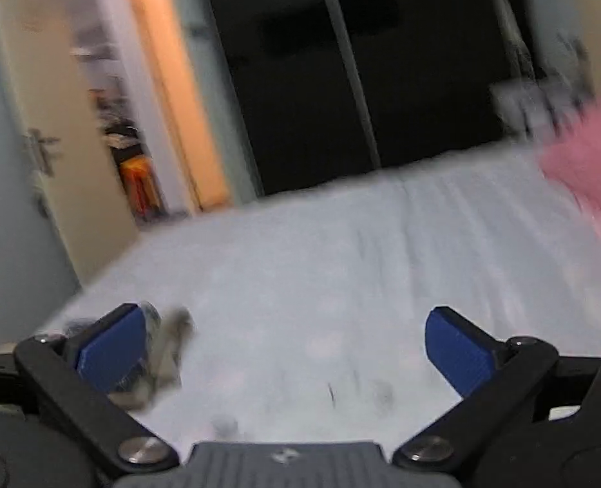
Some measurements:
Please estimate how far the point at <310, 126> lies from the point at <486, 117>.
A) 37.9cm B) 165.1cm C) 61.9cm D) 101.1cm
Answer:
D)
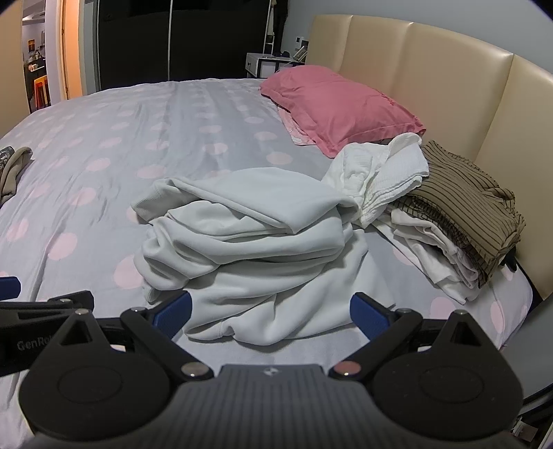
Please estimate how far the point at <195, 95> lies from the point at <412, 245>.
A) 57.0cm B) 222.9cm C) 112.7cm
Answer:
C)
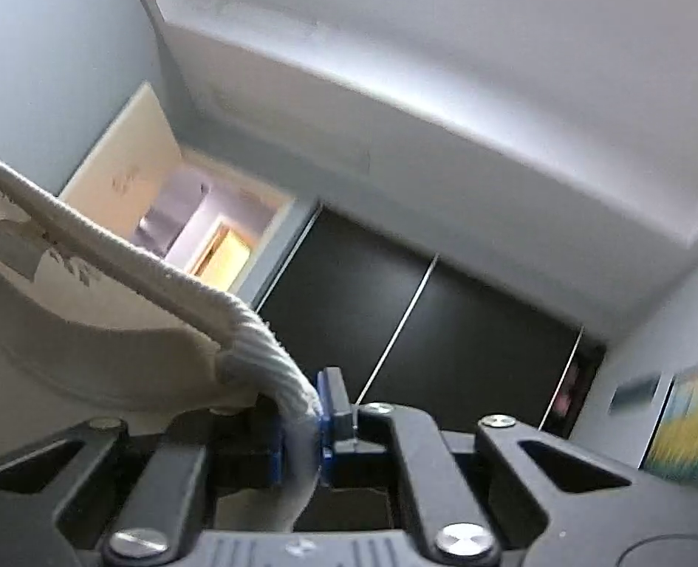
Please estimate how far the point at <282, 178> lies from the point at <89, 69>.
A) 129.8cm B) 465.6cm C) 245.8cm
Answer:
A)
